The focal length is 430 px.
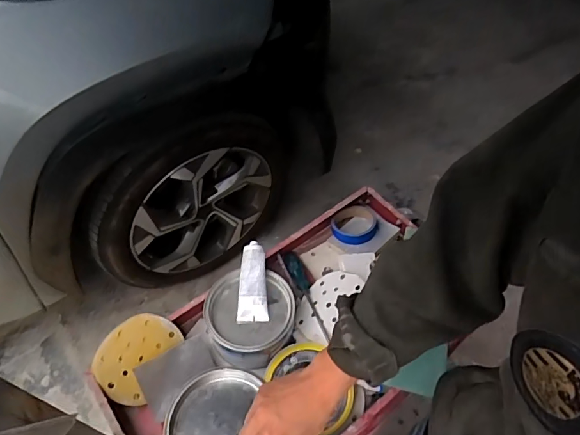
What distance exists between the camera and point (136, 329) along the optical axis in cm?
72.5

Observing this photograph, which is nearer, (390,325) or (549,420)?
(549,420)

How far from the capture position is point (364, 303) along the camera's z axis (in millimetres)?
482

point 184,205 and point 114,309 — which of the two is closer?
point 184,205

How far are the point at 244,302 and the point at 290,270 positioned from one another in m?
0.142

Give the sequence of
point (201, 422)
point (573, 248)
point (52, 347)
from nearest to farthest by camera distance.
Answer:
point (573, 248) < point (201, 422) < point (52, 347)

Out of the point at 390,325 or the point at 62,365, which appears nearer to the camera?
the point at 390,325

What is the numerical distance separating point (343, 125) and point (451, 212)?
1.487 meters

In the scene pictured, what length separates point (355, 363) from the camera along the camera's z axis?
47.4cm

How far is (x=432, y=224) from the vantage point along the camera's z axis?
0.410 meters

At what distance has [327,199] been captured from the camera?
175.4 cm

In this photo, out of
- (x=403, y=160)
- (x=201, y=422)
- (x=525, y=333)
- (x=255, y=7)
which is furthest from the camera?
(x=403, y=160)

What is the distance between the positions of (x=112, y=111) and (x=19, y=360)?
963mm

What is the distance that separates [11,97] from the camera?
46.27 inches

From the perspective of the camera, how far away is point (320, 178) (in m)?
1.649

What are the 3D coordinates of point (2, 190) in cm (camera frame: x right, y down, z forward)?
(-60.0, -5.7, 89.6)

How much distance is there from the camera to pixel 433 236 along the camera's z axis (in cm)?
41.6

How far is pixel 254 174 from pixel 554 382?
1180 mm

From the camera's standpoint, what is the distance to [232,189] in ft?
4.481

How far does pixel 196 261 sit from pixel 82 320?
445 millimetres

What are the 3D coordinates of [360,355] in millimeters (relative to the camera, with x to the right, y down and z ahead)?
(77, 151, 467)

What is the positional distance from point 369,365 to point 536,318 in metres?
0.225

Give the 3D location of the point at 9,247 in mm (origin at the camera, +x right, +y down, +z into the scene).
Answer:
(-639, 69, 976)
